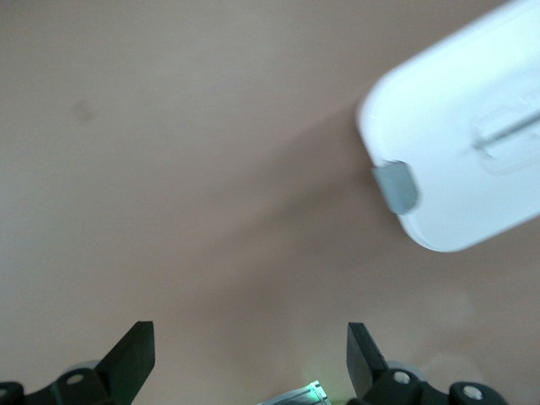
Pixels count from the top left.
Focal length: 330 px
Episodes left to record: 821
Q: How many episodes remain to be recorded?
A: 821 episodes
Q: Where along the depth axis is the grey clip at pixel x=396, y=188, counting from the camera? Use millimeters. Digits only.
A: 386
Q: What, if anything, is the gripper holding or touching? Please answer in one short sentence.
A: The gripper does not appear to be holding anything between its open fingers.
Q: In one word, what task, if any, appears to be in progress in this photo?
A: Unclear
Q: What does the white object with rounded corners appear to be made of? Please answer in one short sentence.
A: It appears to be made of plastic.
